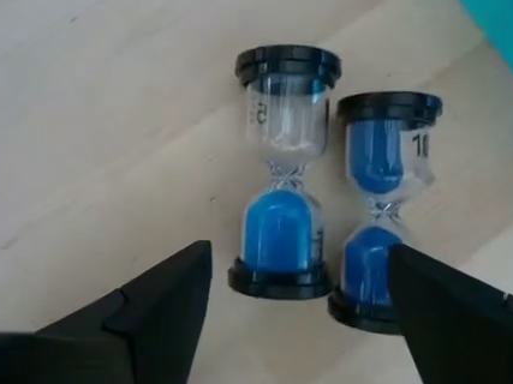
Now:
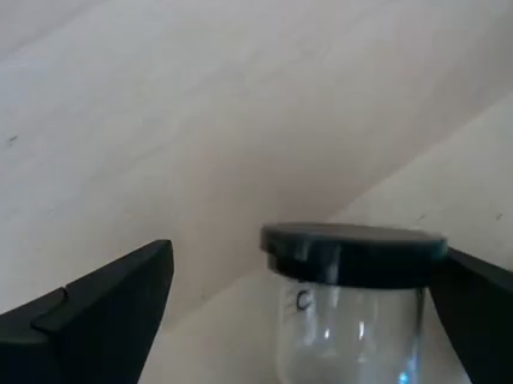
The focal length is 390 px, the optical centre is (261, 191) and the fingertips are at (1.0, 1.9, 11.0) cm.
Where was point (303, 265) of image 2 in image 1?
[257, 64]
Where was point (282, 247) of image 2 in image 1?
[249, 57]
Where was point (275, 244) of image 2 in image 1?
[245, 60]
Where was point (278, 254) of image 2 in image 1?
[247, 65]
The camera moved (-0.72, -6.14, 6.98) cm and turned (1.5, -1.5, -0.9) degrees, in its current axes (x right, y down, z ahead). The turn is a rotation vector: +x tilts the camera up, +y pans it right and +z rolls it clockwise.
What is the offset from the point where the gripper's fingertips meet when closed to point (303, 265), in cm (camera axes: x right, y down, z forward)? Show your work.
In image 1: (257, 64)
Lens distortion: small
With the camera's turn undone = (257, 64) rotated by (-1.5, 1.5, 0.9) degrees = (269, 75)
Disparity in y = 75 − 265 = -190 px
Pixels from centre = 75 − 191 = -116 px
Depth = (focal length × move down − pixels from centre × move ahead) ÷ disparity = (390 × (-6.14) − (-116) × 6.98) ÷ (-190) = (-2394.6 − (-809.68)) ÷ (-190) = -1584.92 ÷ (-190) = 8.3 cm
Right of the camera = (x − centre x) × depth ÷ focal length = (303 − 261) × 8.3 ÷ 390 = 0.9 cm
Down from the camera = (y − centre y) × depth ÷ focal length = (265 − 191) × 8.3 ÷ 390 = 1.6 cm
From the fingertips = (right, down, depth) − fingertips = (0.9, 1.6, 8.3) − (1.0, 1.9, 11.0) = (-0.1, -0.3, -2.7) cm
If I closed now, would that point be between the fingertips? maybe
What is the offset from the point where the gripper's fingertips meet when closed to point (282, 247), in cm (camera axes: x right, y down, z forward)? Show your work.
In image 1: (249, 57)
Lens distortion: small
With the camera's turn undone = (249, 57) rotated by (-1.5, 1.5, 0.9) degrees = (261, 68)
Disparity in y = 68 − 247 = -179 px
Pixels from centre = 68 − 191 = -123 px
Depth = (focal length × move down − pixels from centre × move ahead) ÷ disparity = (390 × (-6.14) − (-123) × 6.98) ÷ (-179) = (-2394.6 − (-858.54)) ÷ (-179) = -1536.06 ÷ (-179) = 8.6 cm
Right of the camera = (x − centre x) × depth ÷ focal length = (282 − 261) × 8.6 ÷ 390 = 0.5 cm
Down from the camera = (y − centre y) × depth ÷ focal length = (247 − 191) × 8.6 ÷ 390 = 1.2 cm
From the fingertips = (right, down, depth) − fingertips = (0.5, 1.2, 8.6) − (1.0, 1.9, 11.0) = (-0.5, -0.7, -2.4) cm
If I closed now, would that point be between the fingertips? maybe
